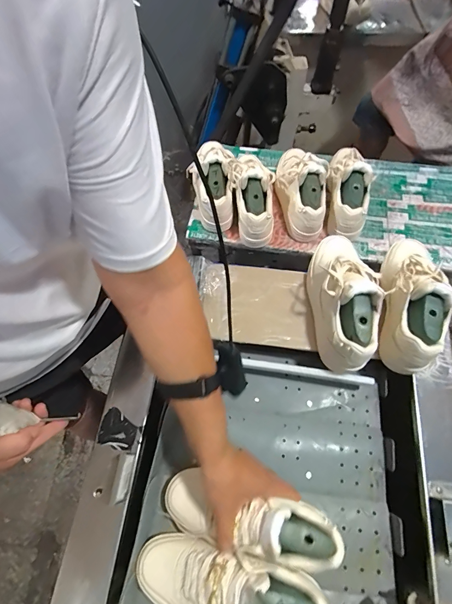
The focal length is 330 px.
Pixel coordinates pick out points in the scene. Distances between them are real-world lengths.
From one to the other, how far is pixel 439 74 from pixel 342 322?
91.5cm

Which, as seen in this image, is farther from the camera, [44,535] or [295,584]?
[44,535]

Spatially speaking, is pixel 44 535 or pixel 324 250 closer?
pixel 324 250

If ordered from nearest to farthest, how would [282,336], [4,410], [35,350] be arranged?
[35,350], [4,410], [282,336]

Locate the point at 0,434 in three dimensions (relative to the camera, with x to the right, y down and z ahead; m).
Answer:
(-0.284, 0.167, 0.409)

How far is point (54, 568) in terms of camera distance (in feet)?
3.498

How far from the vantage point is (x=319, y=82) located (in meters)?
1.030

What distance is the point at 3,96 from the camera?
0.602 ft

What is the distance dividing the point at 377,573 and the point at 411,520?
0.094 meters

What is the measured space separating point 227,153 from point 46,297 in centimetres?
59.8

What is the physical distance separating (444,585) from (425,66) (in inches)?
47.97

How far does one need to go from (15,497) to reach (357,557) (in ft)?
3.907

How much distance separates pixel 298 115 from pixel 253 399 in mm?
984

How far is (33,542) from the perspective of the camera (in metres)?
1.100

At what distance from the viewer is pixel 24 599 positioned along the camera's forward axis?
3.410 feet

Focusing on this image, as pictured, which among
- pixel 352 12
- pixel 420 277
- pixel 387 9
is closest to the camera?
pixel 420 277

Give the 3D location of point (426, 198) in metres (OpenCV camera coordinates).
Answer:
(0.498, -0.256, 0.808)

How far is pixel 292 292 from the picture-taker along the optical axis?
641 millimetres

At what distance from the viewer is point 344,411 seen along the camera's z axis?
60.3 cm

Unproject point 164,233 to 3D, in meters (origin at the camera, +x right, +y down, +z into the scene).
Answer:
(-0.059, -0.065, 0.312)

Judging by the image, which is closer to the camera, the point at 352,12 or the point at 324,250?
the point at 324,250

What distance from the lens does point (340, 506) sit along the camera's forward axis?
53.2 cm

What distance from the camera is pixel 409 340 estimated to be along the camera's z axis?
19.73 inches
